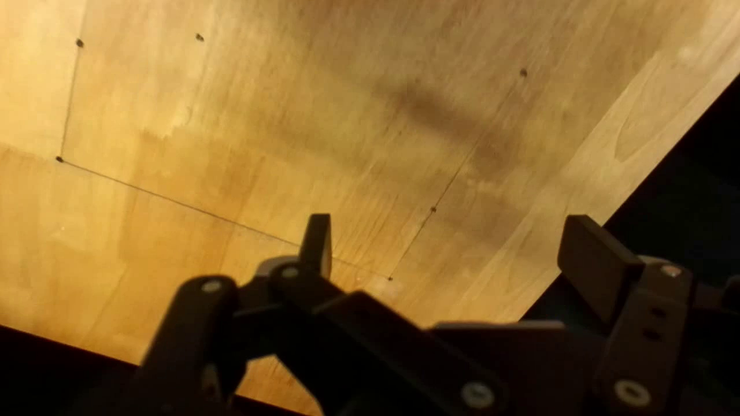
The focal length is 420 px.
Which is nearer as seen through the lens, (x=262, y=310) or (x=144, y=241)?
(x=262, y=310)

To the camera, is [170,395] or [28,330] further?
[28,330]

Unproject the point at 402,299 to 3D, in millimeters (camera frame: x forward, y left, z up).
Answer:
(452, -32, -96)

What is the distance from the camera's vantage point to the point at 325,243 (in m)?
0.13

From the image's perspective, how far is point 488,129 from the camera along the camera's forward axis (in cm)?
37.4

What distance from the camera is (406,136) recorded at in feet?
1.23

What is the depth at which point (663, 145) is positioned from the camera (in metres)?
0.38

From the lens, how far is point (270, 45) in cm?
34.2

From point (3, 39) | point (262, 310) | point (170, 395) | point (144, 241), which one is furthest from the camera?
point (144, 241)

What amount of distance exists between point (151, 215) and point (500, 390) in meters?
0.41

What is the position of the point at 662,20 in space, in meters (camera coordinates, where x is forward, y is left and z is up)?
(0.340, -0.232, 0.152)

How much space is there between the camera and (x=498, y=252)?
0.43 meters

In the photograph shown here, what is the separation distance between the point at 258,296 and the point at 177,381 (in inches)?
1.42

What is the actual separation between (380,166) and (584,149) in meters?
0.18

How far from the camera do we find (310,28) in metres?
0.34

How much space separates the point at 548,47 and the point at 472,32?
6.4cm

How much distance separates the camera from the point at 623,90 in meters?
0.36

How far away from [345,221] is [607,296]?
0.974 feet

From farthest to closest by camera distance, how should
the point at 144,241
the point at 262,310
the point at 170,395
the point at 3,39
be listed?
the point at 144,241
the point at 3,39
the point at 262,310
the point at 170,395

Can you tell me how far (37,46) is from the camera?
337mm

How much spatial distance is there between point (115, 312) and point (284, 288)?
1.448ft

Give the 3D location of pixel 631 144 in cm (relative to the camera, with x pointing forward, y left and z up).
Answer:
(38.2, -23.3, 5.9)

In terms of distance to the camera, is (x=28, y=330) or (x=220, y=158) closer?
(x=220, y=158)
